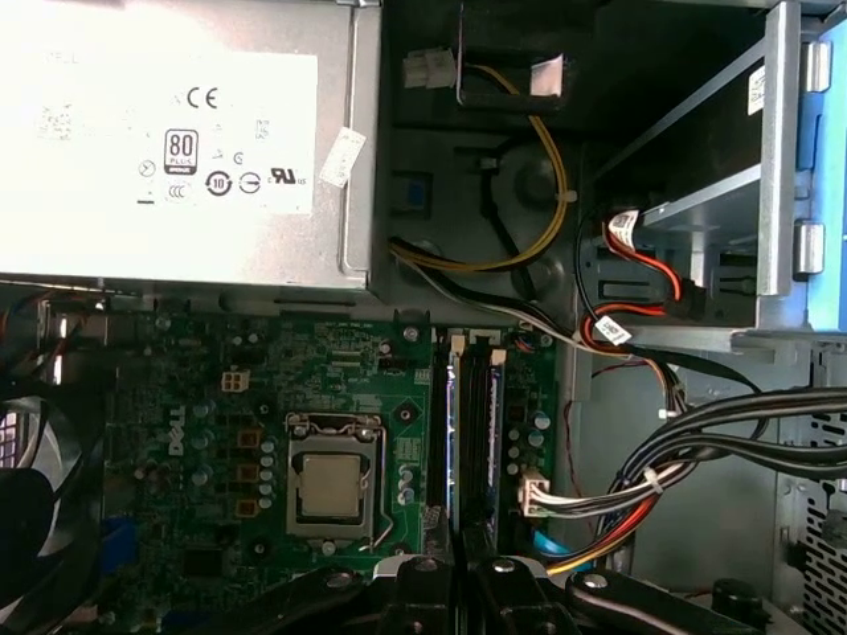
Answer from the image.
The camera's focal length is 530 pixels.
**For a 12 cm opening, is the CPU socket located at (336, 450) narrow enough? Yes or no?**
Yes

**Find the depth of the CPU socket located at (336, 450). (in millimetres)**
Maybe 277 mm.

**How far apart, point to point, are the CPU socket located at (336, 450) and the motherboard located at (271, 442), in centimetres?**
Somewhere around 3.4 cm.

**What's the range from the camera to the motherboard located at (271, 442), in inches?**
Its depth is about 10.8 in.

